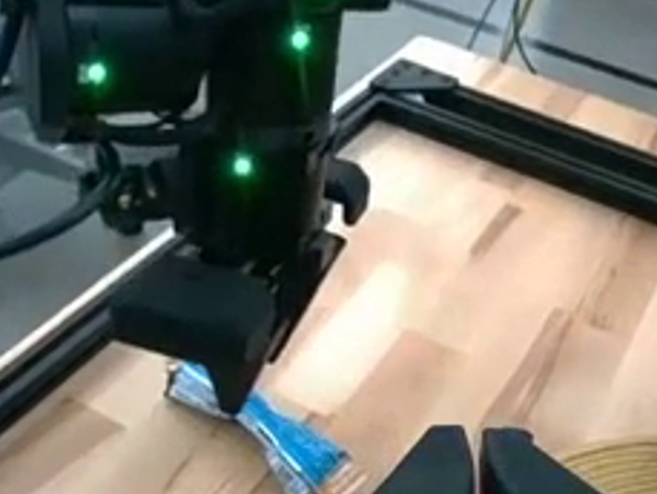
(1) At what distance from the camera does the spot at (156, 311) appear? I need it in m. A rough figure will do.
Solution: approx. 0.39m
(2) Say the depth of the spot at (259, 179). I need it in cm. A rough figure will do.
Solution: approx. 41cm
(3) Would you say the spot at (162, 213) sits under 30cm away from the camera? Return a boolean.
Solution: false
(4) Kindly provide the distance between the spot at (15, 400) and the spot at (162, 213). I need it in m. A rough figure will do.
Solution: approx. 0.15m
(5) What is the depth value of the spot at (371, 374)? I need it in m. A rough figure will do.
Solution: approx. 0.56m
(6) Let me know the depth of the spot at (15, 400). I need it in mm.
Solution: approx. 507mm
